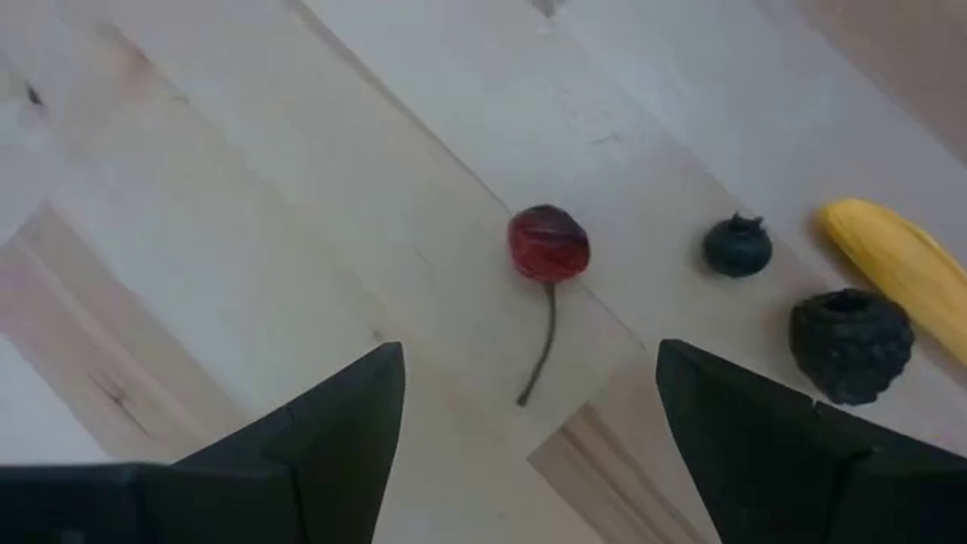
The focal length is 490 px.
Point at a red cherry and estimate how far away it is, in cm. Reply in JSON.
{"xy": [547, 244], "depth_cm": 11.0}
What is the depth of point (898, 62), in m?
0.122
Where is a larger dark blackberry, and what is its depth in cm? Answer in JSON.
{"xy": [849, 343], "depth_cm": 10.6}
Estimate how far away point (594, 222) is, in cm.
12.9
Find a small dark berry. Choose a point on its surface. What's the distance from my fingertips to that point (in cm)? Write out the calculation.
Where the fingertips would meet: at (533, 359), depth ≈ 10.9 cm
Small dark berry: at (738, 247), depth ≈ 11.7 cm
Ahead = object depth - fingertip depth = 11.7 - 10.9 = 0.8 cm
Right of the fingertips ≈ 5.0 cm
Down from the fingertips ≈ -2.5 cm
Distance = √(ahead² + right² + down²) = √(0.8² + 5.0² + (-2.5)²) = 5.6 cm
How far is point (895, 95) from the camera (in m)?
0.122
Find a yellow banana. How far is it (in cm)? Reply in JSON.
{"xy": [899, 271], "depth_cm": 11.5}
